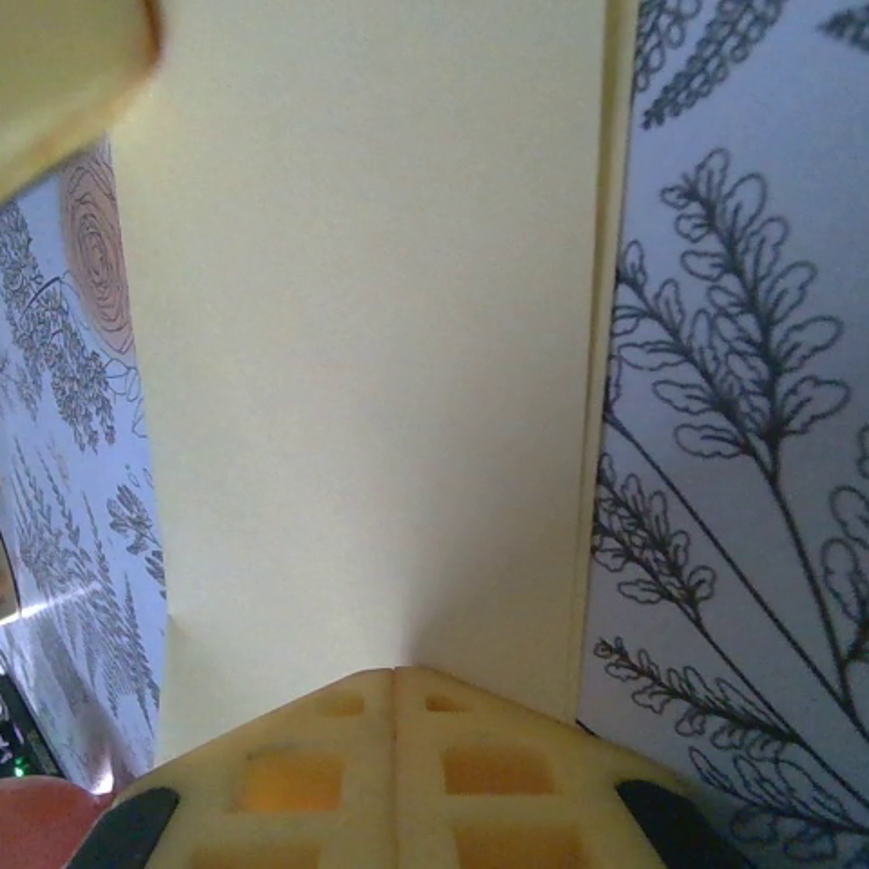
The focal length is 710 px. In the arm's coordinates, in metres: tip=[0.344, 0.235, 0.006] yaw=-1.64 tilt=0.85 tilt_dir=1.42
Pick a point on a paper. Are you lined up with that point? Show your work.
Paper: pixel (357, 181)
Going straight down, the gripper lands at: (409, 695)
Offset right in the image ≈ -0.005 m
Offset up in the image ≈ 0.065 m
Image right, in the arm's axes = (cos(yaw), sin(yaw)) = (cos(-1.64), sin(-1.64)) = (-0.069, -0.998)
Image up, in the arm's axes = (-sin(yaw), cos(yaw)) = (0.998, -0.069)
Move = offset right · image right + offset up · image up = -0.005 · (-0.069, -0.998) + 0.065 · (0.998, -0.069) = (0.065, 0.001) m
Goal = tip + move = (0.344, 0.235) + (0.065, 0.001) = (0.409, 0.236) m
Length of the move = √(0.065² + 0.001²) = 0.065 m
Lined up (within 0.02 m)? 0.065 ≥ 0.02, so no
